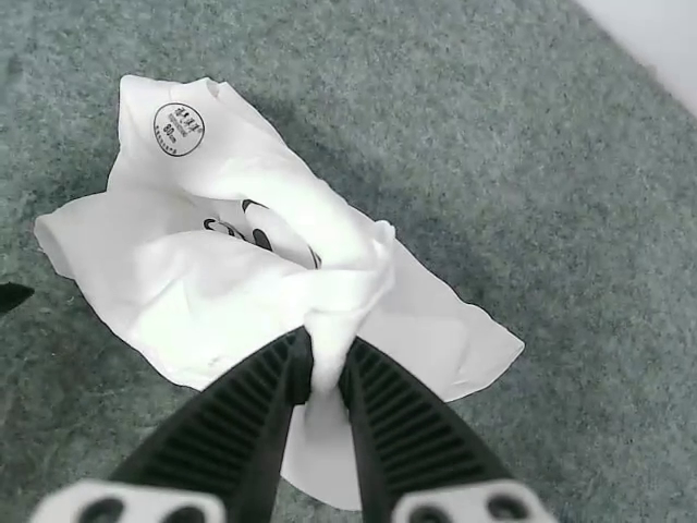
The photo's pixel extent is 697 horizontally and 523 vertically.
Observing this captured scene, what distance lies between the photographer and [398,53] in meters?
0.290

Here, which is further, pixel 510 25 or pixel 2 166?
pixel 510 25

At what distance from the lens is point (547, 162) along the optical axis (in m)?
0.303

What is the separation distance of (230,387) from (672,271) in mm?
309

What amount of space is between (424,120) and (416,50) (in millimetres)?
42

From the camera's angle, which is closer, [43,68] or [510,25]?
[43,68]

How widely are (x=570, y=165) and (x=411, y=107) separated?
0.106 m

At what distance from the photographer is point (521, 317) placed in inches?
11.56

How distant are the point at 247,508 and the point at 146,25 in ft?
0.878

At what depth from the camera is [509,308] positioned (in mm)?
293

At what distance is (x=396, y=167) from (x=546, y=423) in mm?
175

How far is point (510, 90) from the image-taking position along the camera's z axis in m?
0.301

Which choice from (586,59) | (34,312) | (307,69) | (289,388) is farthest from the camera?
(586,59)

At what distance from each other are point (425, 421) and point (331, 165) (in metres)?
0.202

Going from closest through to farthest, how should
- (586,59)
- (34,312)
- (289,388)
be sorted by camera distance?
1. (289,388)
2. (34,312)
3. (586,59)

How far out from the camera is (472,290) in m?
0.289

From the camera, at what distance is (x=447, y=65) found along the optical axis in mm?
295

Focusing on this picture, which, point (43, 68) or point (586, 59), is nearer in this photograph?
point (43, 68)

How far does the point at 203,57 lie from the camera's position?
0.270 m

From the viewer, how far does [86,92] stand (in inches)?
10.18

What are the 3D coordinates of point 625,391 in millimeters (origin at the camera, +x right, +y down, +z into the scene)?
(163, 80, 303)

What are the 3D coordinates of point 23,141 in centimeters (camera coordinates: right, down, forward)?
(-17.2, -6.2, 25.2)

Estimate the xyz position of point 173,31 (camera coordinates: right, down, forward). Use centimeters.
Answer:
(-10.1, -12.6, 26.8)
